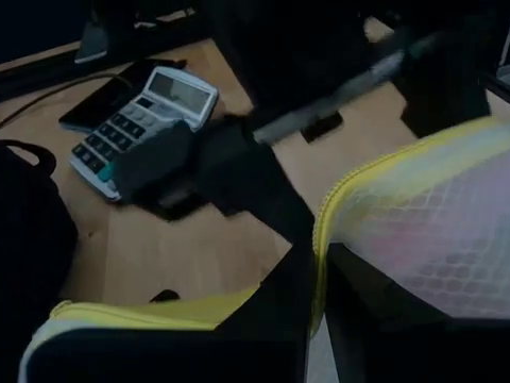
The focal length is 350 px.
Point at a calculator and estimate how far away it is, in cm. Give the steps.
Location: (176, 97)
Edges: (90, 183), (198, 78)
Apparent size = √((198 − 90)² + (183 − 78)²) = 151 px
Real size ≈ 14.6 cm
Distance from the camera = focal length × real size ÷ apparent size = 350 × 14.6 ÷ 151 = 33.8 cm
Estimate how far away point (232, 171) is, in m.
0.126
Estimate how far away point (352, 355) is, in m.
0.070
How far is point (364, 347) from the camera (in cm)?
6.3
